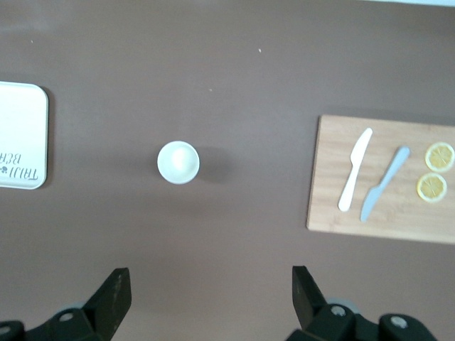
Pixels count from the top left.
<question>Is the white cup right of the gripper or left of it?
a) right
b) left</question>
<answer>b</answer>
<question>In the direction the gripper is pointing, how far off is the white cup?
a) 8.9 inches
b) 15.0 inches
c) 25.1 inches
d) 5.3 inches</question>
<answer>b</answer>
<question>Homework: given the wrist camera view, must the robot's hand move up or down to point directly at the white cup?
a) down
b) up</question>
<answer>b</answer>
